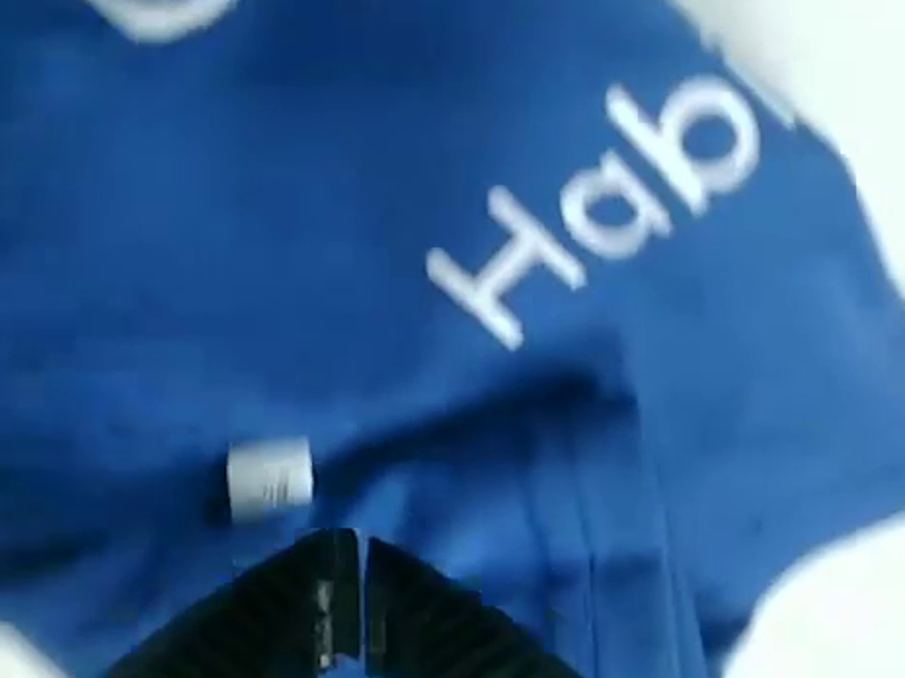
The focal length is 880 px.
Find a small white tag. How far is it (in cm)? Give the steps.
Location: (272, 478)
Opposite edges: (264, 441), (274, 512)
Apparent size = √((274 − 264)² + (512 − 441)²) = 72 px
True size ≈ 1.3 cm
Depth = focal length × true size / apparent size = 880 × 1.3 / 72 = 15.9 cm
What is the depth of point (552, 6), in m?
0.13
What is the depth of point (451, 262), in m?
0.14
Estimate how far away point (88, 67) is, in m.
0.13
